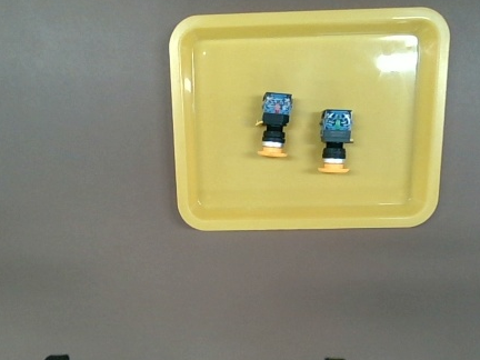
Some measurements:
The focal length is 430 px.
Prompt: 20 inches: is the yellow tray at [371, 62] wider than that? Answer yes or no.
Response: no

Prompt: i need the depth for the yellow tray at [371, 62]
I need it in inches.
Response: 21.2

